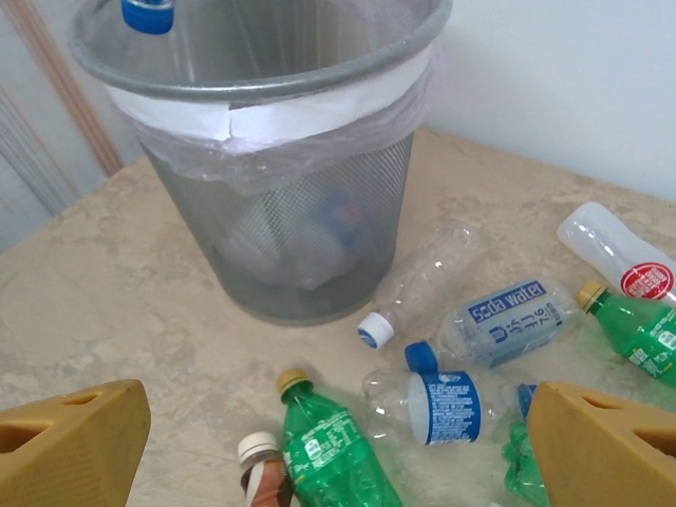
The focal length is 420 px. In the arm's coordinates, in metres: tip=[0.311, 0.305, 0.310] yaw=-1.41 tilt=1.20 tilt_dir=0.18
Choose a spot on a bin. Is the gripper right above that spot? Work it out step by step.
Bin: at (318, 202)
Going straight down, the gripper lands: below the image
Gap right in the image ≈ -0.022 m
Gap up in the image ≈ 0.183 m
Image right, in the arm's axes = (cos(yaw), sin(yaw)) = (cos(-1.41), sin(-1.41)) = (0.160, -0.987)
Image up, in the arm's axes = (-sin(yaw), cos(yaw)) = (0.987, 0.160)
Move = gap right · image right + gap up · image up = -0.022 · (0.160, -0.987) + 0.183 · (0.987, 0.160) = (0.177, 0.051) m
New position = tip + move = (0.311, 0.305) + (0.177, 0.051) = (0.488, 0.356) m
Length of the move = √(0.177² + 0.051²) = 0.184 m
Lined up (within 0.02 m)? 0.184 ≥ 0.02, so no
